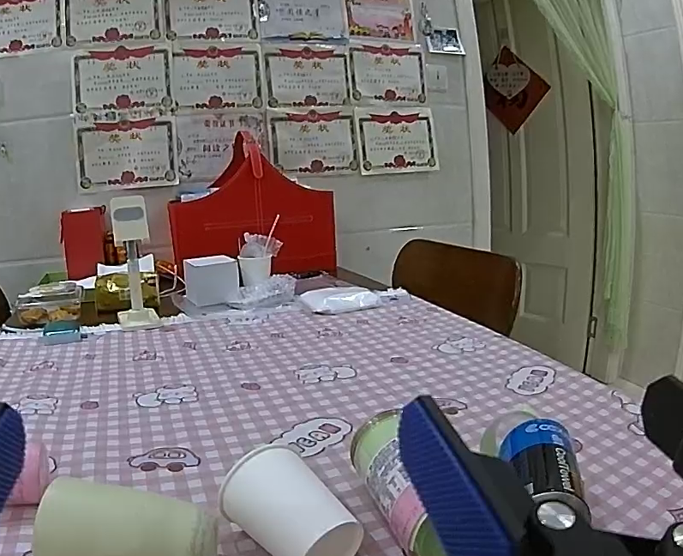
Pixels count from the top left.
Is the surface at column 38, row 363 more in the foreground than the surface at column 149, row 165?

yes

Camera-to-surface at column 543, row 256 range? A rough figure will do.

about 8 ft

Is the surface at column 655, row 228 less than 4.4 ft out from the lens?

no

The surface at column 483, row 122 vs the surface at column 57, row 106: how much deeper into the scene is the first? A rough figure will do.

about 2 ft

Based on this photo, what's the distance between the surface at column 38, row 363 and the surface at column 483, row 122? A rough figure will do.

about 5 ft

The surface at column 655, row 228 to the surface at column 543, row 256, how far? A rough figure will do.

about 2 ft

